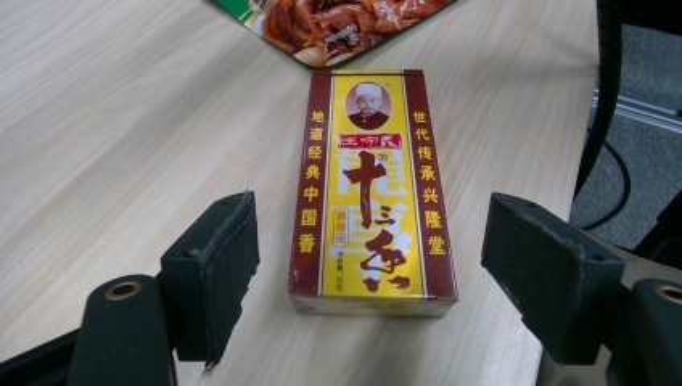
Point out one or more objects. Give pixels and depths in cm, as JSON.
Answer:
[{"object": "table", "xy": [121, 121], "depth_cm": 19.9}, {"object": "spice box", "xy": [370, 182], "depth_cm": 14.2}]

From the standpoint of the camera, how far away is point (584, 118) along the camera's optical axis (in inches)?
7.58

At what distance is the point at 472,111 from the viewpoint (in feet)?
0.645

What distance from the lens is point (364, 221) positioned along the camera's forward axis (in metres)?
0.133

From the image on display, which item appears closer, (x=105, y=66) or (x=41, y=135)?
(x=41, y=135)

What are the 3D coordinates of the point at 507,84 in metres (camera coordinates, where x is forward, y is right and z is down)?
(0.209, 0.100, -0.065)

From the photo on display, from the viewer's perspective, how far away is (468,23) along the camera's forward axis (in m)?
0.243

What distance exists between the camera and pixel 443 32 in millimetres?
238

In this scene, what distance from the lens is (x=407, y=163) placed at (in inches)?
5.81

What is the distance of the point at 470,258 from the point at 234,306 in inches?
4.19

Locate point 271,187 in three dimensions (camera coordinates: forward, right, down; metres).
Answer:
(0.172, -0.034, -0.003)

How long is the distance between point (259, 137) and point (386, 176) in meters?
0.081

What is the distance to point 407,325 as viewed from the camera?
13.5cm

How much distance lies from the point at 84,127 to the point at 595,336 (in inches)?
9.57

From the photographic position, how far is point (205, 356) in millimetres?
69

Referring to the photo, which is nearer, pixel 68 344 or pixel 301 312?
pixel 68 344

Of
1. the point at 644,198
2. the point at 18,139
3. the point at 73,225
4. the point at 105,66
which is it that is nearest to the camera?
the point at 73,225
